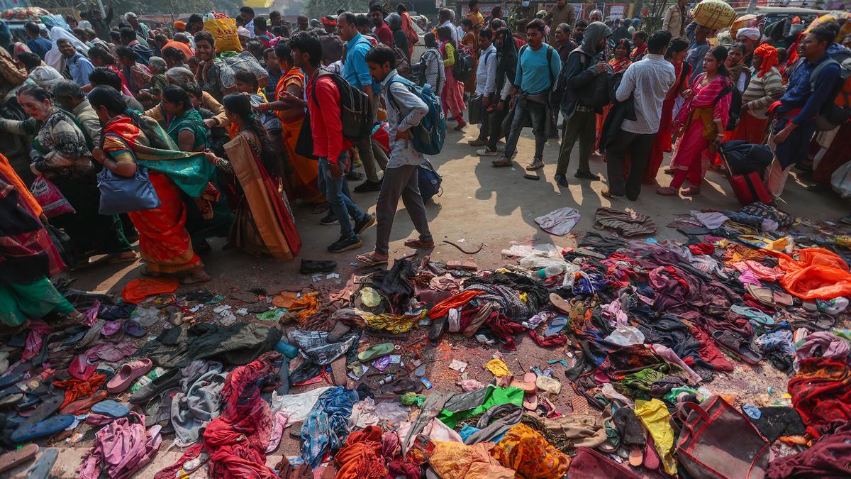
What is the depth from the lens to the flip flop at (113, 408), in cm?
286.3
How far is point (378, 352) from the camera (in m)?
3.340
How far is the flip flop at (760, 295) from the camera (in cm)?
386.9
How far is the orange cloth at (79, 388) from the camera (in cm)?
306.6
